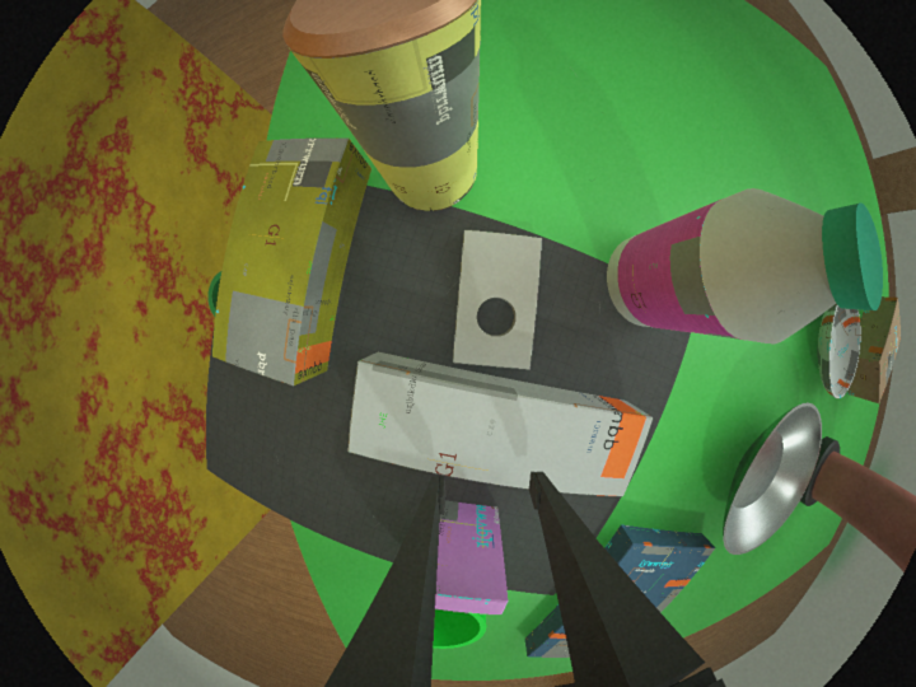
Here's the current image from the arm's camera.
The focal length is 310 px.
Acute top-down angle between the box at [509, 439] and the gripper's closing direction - 13 deg
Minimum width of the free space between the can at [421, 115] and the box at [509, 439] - 9 centimetres
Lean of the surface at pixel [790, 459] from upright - 50 deg
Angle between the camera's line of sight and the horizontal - 83 deg
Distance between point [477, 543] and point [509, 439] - 7 centimetres
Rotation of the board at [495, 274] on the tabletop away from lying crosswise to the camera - 85 deg
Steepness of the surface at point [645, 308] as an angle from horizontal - 90 deg
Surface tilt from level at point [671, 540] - 89 deg
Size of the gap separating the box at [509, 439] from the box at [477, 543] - 4 centimetres
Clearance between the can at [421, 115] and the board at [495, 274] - 2 centimetres
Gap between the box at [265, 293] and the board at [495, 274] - 7 centimetres
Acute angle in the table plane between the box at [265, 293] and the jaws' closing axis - 76 deg
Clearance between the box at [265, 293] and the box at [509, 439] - 3 centimetres
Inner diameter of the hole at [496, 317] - 2 centimetres
